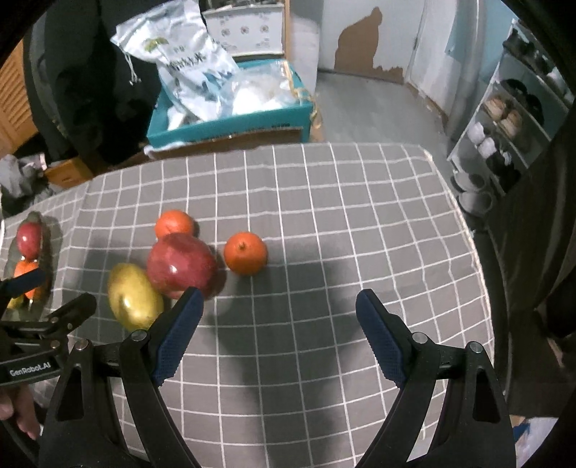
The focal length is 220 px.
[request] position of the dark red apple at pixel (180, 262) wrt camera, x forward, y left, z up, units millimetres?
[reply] (176, 83, -25)
